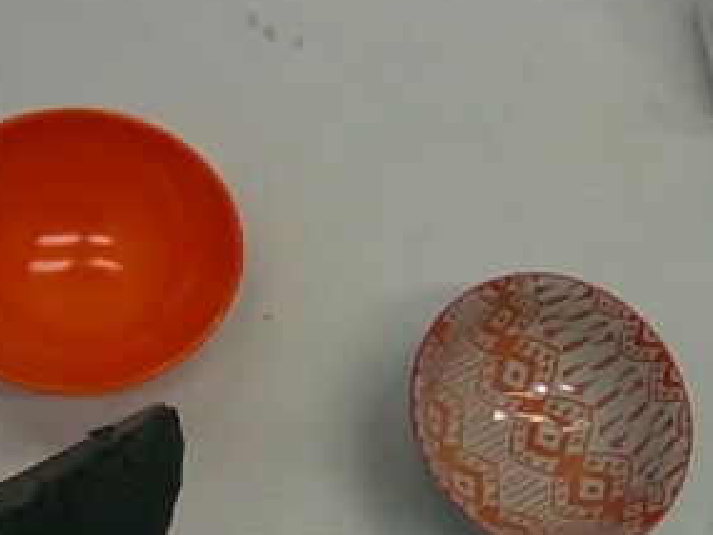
At what distance from the camera does the plain orange bowl at x=73, y=246 appear?
1) 39.8 centimetres 2) 128.6 centimetres 3) 87.0 centimetres 4) 58.8 centimetres
1)
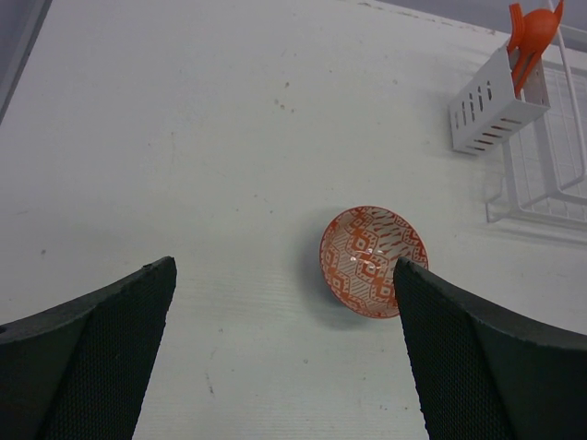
At what distance from the camera does the table at x=248, y=220 appear?
1) 57.8 centimetres 2) 40.8 centimetres
2)
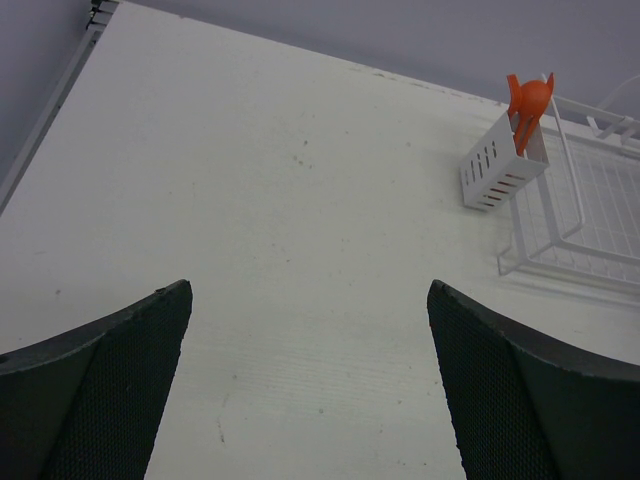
At what distance from the camera does the basket at x=500, y=165 appear?
1) 49.1 centimetres 2) 25.4 centimetres
1)
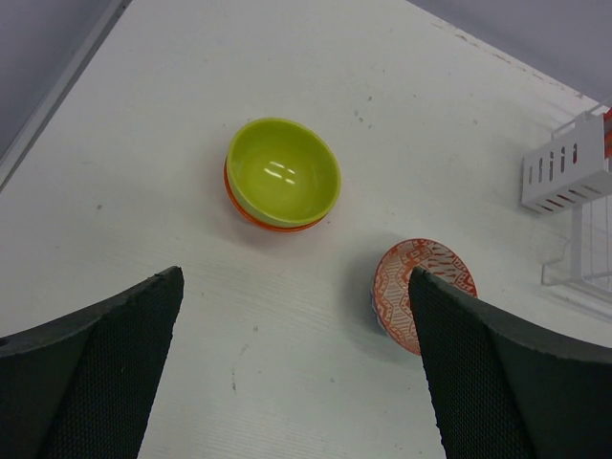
At what distance from the camera does the lime-green bowl at x=283, y=172 appear?
1) 22.5 centimetres 2) 66.7 centimetres 3) 38.7 centimetres 4) 114.8 centimetres
3)
